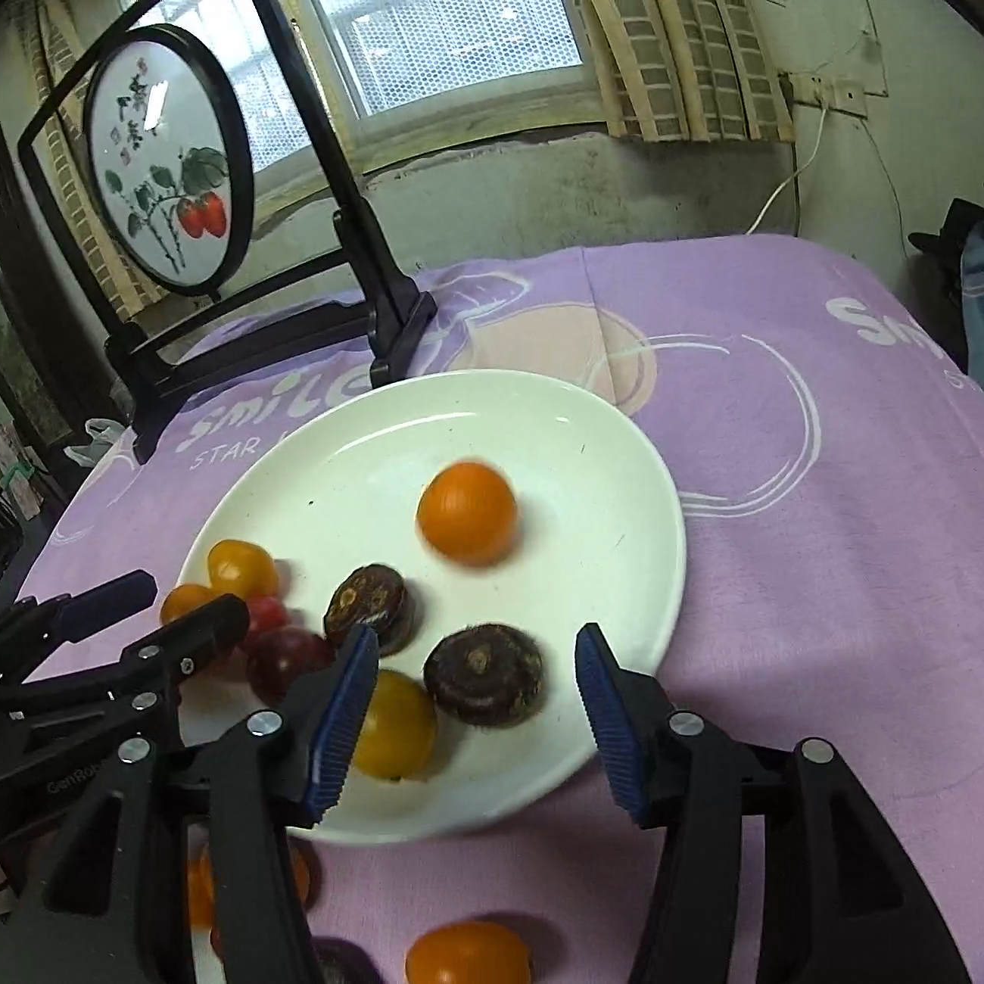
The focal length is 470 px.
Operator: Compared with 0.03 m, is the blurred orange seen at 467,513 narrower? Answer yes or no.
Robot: No
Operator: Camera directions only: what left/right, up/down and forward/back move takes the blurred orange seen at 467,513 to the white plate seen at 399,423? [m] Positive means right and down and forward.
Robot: (-0.05, -0.06, 0.10)
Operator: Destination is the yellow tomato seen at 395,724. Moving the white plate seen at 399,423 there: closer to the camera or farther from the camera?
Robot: closer
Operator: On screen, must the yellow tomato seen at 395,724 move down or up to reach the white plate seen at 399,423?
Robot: up
